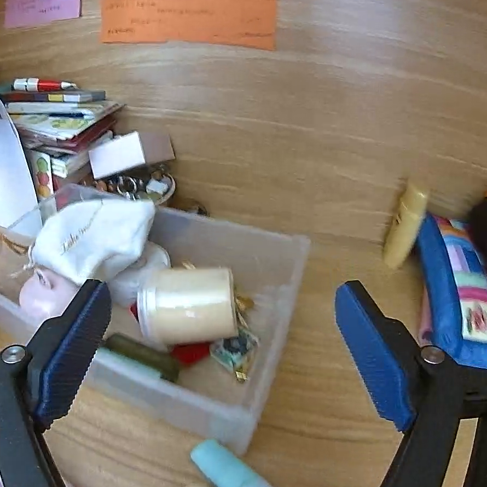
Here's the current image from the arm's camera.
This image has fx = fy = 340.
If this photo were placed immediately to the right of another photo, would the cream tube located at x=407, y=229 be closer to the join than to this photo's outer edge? no
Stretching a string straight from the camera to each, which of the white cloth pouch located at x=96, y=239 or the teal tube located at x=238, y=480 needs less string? the teal tube
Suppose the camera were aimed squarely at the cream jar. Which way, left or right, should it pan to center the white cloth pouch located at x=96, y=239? left
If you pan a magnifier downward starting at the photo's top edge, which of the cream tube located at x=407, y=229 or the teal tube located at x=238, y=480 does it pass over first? the cream tube
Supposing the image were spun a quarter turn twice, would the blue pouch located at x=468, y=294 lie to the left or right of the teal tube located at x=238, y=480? left
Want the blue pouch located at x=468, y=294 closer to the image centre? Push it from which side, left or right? right
